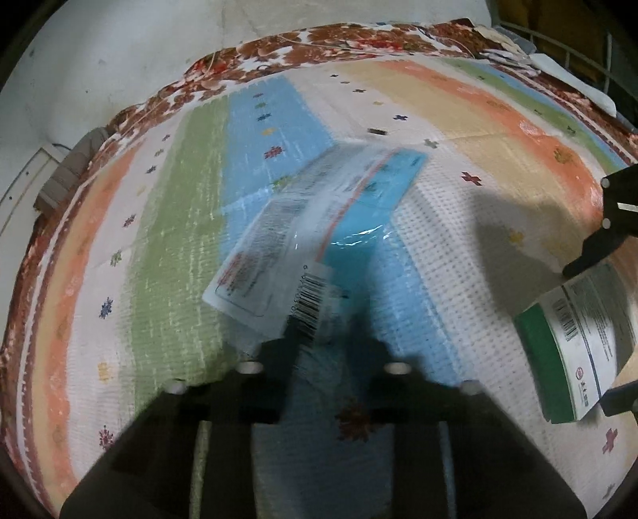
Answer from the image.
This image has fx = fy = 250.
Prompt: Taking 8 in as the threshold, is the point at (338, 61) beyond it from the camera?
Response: Yes

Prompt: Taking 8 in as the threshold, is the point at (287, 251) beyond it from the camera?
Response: No

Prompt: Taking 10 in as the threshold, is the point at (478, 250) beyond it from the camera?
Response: No

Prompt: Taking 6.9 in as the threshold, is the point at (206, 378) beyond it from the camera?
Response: No

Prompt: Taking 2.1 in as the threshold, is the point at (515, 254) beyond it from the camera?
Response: Yes

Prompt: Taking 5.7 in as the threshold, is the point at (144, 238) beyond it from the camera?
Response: Yes

